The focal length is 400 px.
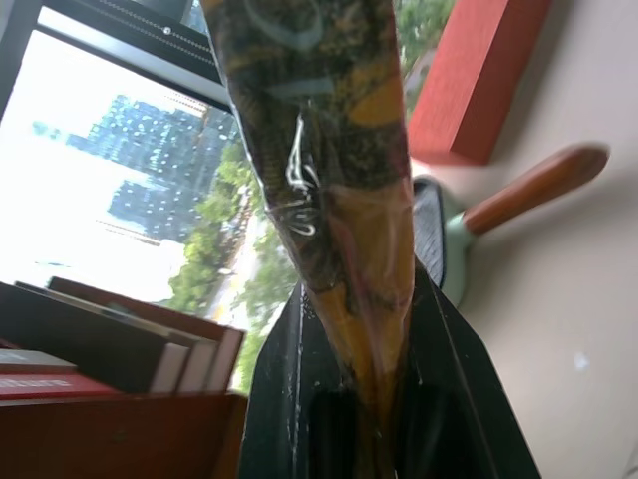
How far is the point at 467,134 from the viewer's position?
40.9 cm

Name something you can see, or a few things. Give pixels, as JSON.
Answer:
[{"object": "book", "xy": [105, 344]}]

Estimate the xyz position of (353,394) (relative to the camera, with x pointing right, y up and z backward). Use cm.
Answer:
(0.5, -2.4, -6.1)

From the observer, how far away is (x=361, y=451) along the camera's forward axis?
0.063 meters

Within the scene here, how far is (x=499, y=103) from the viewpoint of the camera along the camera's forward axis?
41.5 centimetres

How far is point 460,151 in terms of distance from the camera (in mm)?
411

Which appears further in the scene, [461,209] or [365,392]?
[461,209]

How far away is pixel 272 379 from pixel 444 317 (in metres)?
0.030

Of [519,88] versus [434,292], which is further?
[519,88]

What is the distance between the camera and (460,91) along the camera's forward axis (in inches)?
16.62

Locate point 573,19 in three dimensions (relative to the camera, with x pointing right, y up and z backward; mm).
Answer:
(248, 216, -377)

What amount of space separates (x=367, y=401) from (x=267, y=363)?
0.054ft

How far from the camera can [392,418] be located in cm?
6.2

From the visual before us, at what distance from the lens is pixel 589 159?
0.274m

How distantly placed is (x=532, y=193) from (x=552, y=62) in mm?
169

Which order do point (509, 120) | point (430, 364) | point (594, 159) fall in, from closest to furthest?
point (430, 364)
point (594, 159)
point (509, 120)

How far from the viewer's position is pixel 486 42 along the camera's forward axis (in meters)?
0.403
